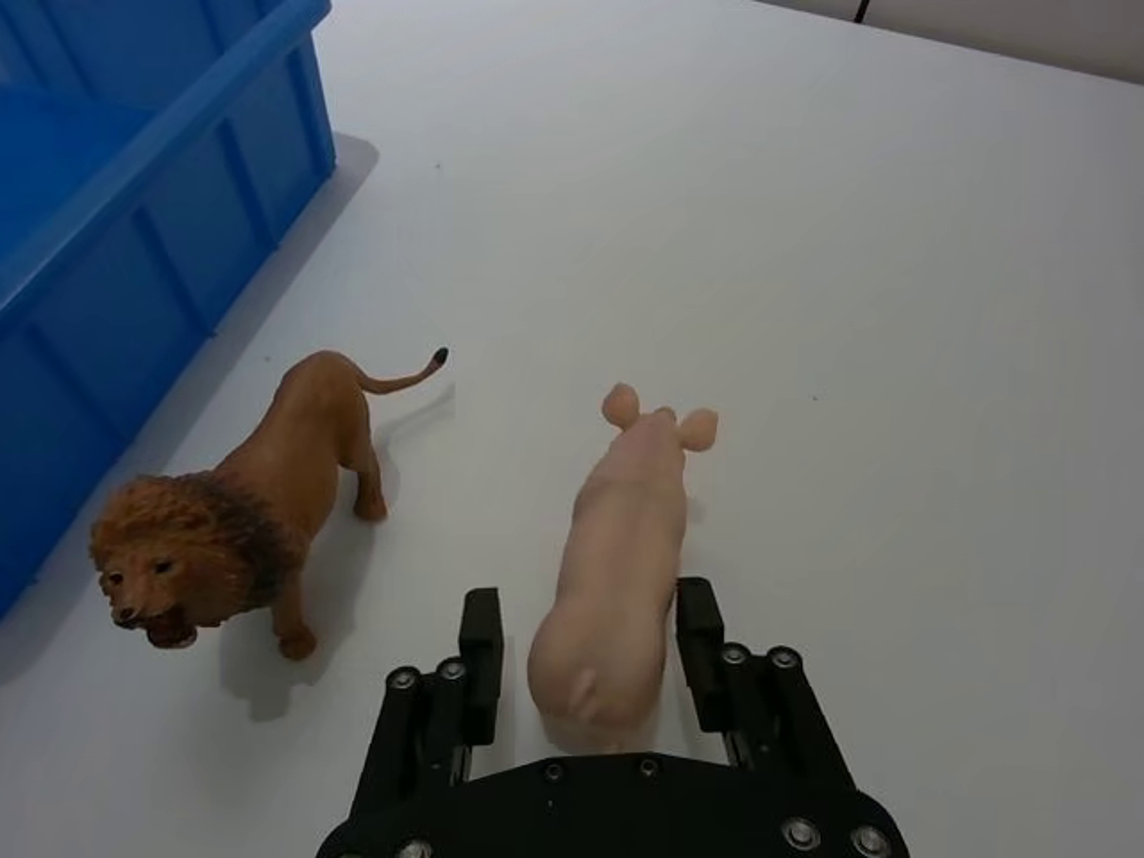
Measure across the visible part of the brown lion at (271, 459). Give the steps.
Actual span ≈ 8.1 cm
Edge pixels: (172, 647), (330, 350)
Span in the image = √((330 - 172)² + (647 - 350)²) = 336 px
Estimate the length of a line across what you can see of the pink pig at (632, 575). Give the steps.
Actual span ≈ 2.8 cm
Edge pixels: (561, 560), (675, 585)
Span in the image = √((675 - 561)² + (585 - 560)²) = 117 px
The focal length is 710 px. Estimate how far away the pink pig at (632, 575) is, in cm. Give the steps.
Depth = focal length × actual span / span in the image = 710 × 2.8 / 117 = 17.0 cm
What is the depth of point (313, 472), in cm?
17.0
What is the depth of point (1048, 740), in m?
0.188
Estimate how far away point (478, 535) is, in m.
0.212
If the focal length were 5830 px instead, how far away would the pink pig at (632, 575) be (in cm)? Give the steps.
Depth = focal length × actual span / span in the image = 5830 × 2.8 / 117 = 139.5 cm
